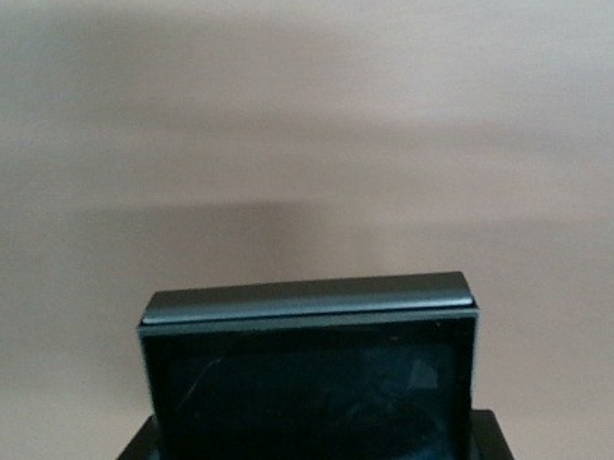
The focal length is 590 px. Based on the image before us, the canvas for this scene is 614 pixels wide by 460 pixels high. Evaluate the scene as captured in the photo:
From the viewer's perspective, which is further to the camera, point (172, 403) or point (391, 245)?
point (391, 245)

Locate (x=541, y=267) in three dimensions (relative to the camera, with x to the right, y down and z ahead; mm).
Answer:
(90, 15, 219)

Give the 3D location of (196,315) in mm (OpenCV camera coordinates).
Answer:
(-23, 18, 130)

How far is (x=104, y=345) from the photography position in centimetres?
23.1

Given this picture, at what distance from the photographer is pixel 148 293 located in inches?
8.83

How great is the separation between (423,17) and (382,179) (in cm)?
5.7

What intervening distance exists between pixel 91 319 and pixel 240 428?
11.1cm

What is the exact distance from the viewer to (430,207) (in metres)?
0.21

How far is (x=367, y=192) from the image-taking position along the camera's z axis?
8.26 inches

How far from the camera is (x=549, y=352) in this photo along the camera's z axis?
0.760 ft

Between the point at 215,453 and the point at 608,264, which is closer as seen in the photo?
the point at 215,453

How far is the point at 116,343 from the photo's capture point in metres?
0.23

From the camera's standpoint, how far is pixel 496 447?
13.1 centimetres

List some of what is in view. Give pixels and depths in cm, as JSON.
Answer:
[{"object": "black flip phone", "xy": [310, 425], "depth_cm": 13.7}]

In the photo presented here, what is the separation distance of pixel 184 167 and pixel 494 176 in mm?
110

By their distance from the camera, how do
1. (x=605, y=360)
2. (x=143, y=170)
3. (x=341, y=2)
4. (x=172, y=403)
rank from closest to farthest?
1. (x=172, y=403)
2. (x=341, y=2)
3. (x=143, y=170)
4. (x=605, y=360)

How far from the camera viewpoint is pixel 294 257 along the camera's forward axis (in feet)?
0.72
